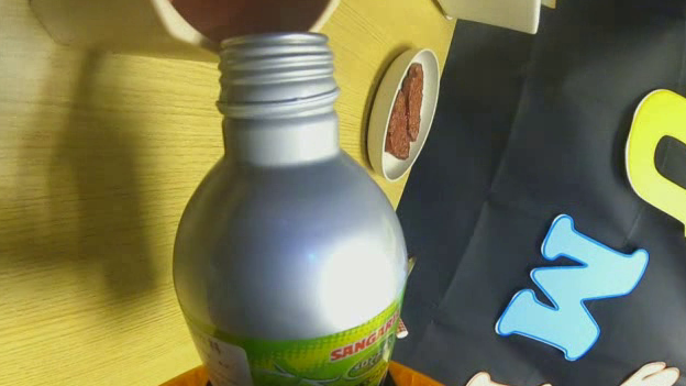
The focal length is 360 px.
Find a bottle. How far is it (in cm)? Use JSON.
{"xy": [290, 241], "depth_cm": 7.4}
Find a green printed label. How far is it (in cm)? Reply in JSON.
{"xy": [295, 384], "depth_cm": 8.8}
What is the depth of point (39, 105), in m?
0.143
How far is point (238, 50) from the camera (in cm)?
6.8
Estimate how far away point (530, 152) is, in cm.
61.7
